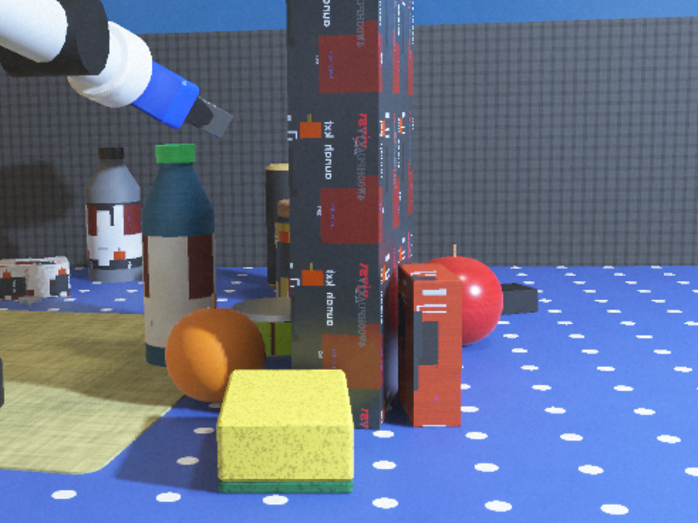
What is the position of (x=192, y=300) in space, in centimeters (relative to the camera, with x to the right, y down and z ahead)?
(-11.7, 2.9, 75.0)

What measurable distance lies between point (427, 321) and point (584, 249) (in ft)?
2.611

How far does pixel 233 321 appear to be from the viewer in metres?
0.647

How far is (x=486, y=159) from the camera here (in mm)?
1345

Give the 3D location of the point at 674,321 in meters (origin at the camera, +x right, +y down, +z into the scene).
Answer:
(0.285, 0.053, 0.925)

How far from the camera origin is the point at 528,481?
1.744ft

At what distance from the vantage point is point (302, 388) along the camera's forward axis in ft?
1.849

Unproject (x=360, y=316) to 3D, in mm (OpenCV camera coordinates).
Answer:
(7, 32, 603)

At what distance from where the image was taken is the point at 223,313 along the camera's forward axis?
2.142 feet

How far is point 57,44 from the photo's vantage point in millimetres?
813

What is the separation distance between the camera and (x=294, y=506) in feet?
1.616

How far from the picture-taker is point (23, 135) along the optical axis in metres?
1.355

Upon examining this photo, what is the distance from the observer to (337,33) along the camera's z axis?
0.581 m

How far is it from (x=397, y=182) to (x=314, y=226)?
9.9 cm
